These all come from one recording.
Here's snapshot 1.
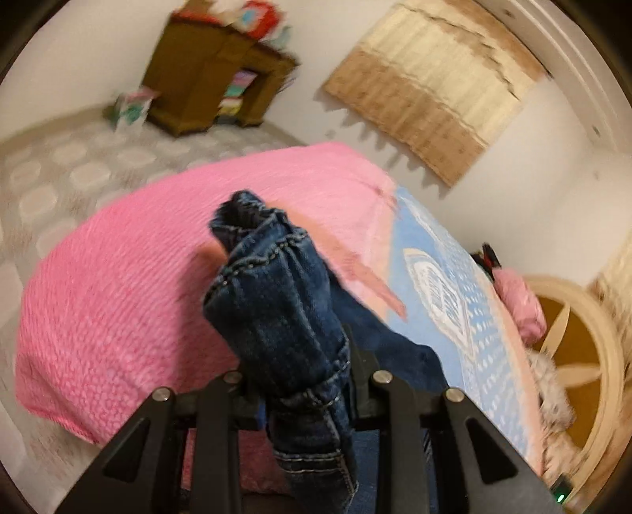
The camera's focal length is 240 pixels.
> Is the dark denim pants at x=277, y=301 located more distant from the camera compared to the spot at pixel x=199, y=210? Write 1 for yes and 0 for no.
0
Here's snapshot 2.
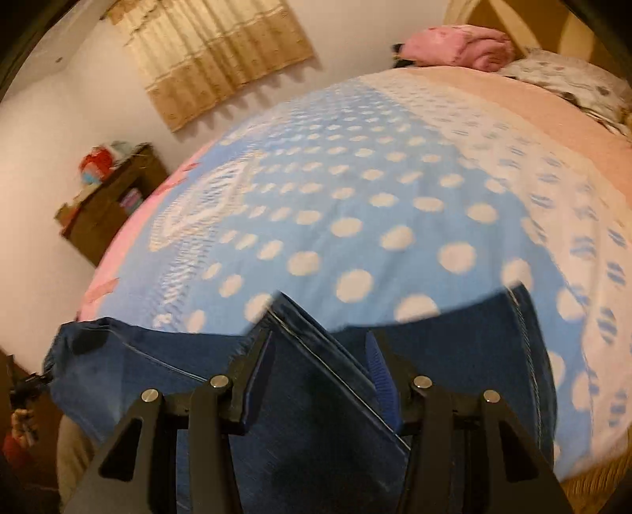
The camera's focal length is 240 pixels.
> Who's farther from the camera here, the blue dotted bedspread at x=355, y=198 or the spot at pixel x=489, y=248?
the blue dotted bedspread at x=355, y=198
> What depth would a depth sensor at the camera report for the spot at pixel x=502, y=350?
0.12 m
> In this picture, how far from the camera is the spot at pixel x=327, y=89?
1.04 m
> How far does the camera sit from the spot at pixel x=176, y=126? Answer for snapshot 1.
1.15 m
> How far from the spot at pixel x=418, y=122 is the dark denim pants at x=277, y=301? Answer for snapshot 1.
2.31 m
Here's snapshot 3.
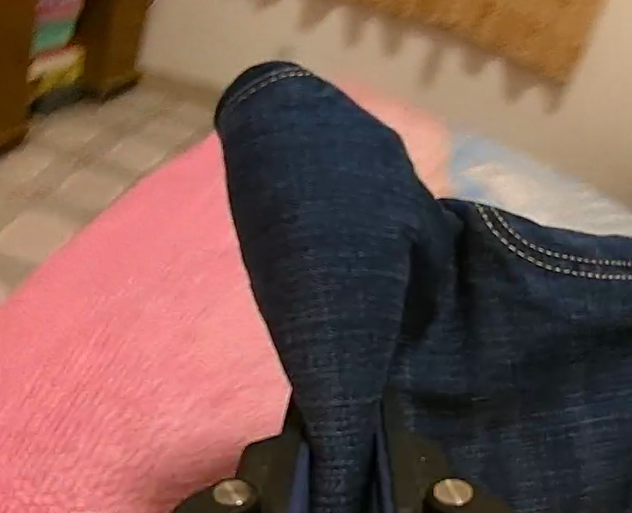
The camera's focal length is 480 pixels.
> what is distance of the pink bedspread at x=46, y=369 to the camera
0.26 m
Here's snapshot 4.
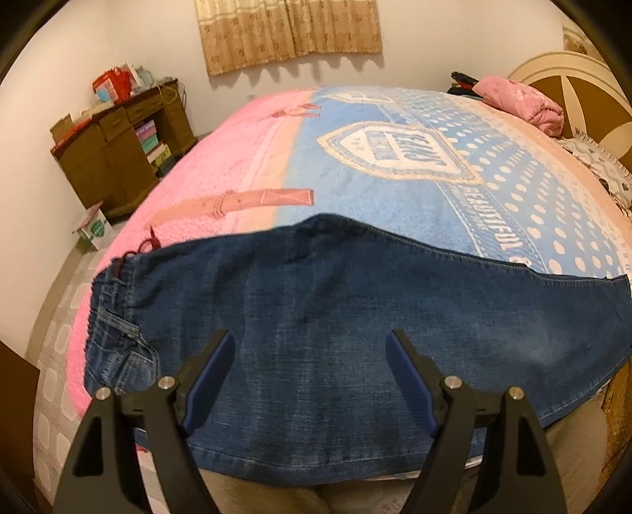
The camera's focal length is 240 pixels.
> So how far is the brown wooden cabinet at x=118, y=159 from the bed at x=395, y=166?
1.64 m
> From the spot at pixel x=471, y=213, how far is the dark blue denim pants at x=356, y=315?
0.26 m
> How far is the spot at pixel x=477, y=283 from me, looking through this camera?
0.21 m
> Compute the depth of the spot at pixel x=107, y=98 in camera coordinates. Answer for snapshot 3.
1.92 m
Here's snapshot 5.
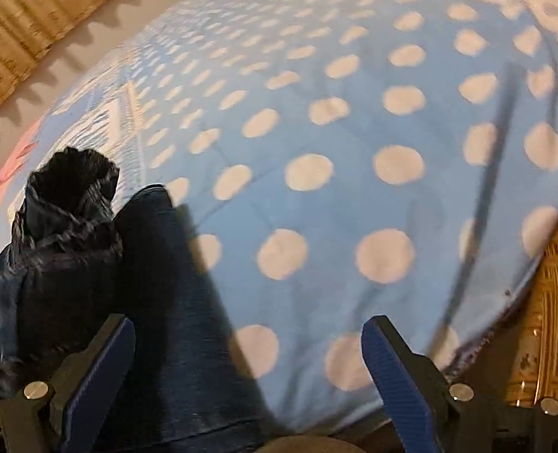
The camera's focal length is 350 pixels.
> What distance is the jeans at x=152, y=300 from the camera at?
0.20 m
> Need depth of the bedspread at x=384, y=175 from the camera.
0.20 m
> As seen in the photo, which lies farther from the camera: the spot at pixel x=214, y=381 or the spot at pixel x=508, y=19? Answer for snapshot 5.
the spot at pixel x=508, y=19
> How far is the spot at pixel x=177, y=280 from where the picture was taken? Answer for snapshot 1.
0.19 m
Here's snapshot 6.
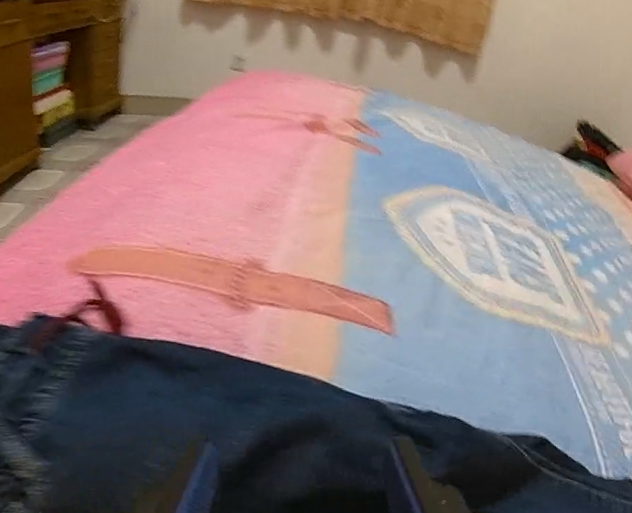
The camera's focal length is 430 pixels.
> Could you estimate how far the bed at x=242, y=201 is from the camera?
0.46 m
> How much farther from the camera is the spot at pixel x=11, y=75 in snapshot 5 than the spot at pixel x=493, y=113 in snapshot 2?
1.26 m
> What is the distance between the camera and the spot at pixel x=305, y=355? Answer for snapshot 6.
0.31 m
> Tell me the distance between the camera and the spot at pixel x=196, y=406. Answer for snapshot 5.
0.15 m
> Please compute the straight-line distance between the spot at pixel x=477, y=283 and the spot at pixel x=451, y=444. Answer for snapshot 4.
0.22 m
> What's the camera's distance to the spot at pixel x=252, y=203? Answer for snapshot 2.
0.39 m
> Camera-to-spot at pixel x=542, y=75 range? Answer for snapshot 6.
2.01 m
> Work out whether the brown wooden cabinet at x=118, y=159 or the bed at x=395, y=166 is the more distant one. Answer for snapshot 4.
the brown wooden cabinet
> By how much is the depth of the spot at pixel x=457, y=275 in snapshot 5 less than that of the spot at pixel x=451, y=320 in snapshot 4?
0.04 m
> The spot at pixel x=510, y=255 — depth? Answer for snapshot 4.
0.24 m
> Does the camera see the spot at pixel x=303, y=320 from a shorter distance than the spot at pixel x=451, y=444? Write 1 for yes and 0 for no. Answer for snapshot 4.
0
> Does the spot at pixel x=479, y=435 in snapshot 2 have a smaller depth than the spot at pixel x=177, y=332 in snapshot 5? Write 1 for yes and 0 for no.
1
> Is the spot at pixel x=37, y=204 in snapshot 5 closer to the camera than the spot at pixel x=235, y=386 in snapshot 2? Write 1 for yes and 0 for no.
0
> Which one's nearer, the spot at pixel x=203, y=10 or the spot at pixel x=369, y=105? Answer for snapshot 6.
the spot at pixel x=369, y=105
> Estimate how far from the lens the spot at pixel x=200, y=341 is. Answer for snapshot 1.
0.17 m
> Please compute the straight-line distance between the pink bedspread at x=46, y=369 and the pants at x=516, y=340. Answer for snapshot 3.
0.27 m
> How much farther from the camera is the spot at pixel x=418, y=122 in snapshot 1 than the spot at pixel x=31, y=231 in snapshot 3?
0.61 m
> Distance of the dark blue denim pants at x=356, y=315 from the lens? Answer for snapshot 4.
0.21 m
